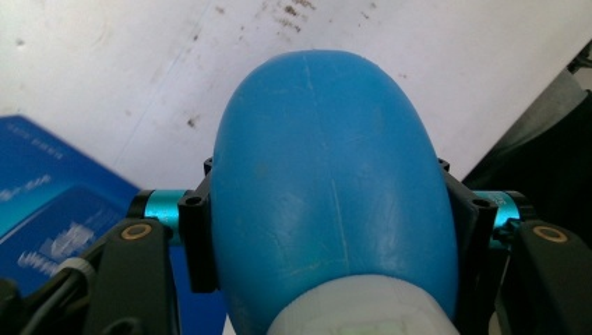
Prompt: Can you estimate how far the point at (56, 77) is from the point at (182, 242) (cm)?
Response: 28.2 cm

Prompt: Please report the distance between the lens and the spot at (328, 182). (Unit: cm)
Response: 7.1 cm

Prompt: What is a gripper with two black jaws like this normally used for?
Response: Grasping and holding objects

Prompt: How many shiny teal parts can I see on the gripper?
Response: There are two shiny teal parts, one on each side.

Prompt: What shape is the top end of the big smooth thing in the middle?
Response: Its top end is rounded, like the end of an egg.

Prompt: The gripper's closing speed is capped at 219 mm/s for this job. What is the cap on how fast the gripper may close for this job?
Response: 219 mm/s

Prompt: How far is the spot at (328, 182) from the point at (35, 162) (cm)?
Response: 27.2 cm

